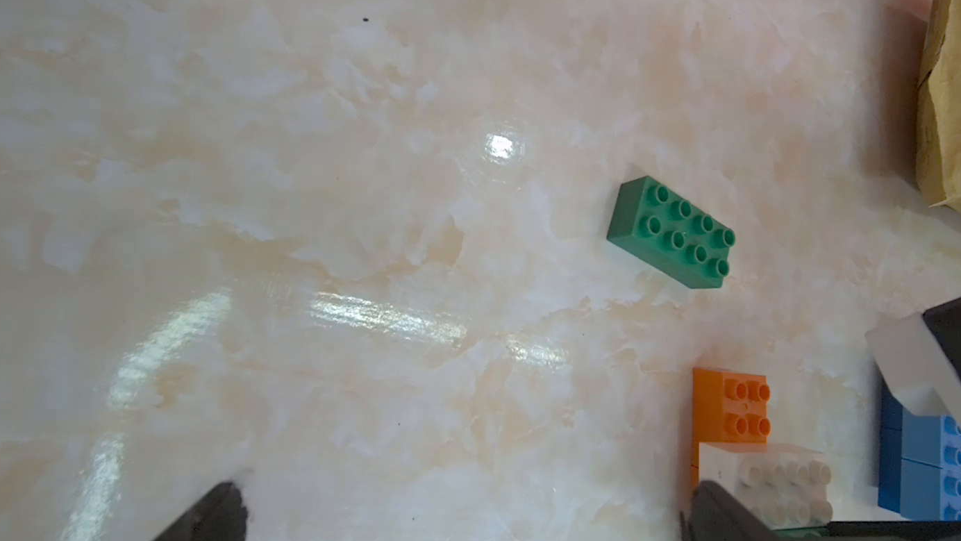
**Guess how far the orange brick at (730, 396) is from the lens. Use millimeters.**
about 240 mm

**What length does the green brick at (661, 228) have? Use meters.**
about 0.068 m

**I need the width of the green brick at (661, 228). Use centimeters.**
about 3.5 cm

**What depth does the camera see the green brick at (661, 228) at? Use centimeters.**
about 23.0 cm

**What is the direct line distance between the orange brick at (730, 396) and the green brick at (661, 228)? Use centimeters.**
about 9.0 cm

